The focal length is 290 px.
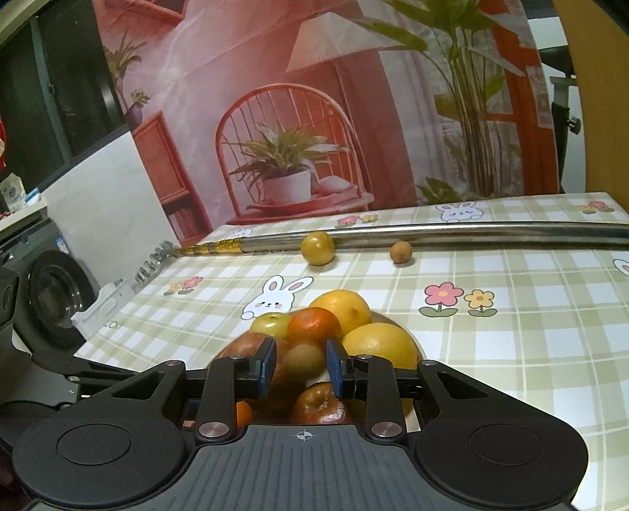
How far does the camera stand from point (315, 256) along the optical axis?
1.341 feet

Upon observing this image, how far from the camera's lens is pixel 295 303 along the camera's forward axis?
0.377 m

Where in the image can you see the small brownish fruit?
(304, 360)

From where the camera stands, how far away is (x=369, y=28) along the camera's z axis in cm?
48.6

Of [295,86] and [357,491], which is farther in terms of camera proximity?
[295,86]

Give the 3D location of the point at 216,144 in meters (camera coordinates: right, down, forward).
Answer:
(-0.263, -0.404, 0.815)

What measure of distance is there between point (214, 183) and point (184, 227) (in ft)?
0.831

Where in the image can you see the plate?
(419, 350)

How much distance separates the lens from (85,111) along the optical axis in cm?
140.7

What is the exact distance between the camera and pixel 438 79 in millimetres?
510

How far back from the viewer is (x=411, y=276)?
13.17 inches

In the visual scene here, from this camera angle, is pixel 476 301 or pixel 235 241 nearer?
pixel 476 301

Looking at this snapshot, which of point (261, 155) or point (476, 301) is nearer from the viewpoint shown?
point (476, 301)

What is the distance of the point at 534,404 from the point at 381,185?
667mm

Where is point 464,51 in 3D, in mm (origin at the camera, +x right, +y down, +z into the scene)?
(367, -507, 439)

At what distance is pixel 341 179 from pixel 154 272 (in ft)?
1.831

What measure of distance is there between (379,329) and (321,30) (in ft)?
2.300

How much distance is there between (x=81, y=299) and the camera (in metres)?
1.301

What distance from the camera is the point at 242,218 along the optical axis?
94.6 centimetres
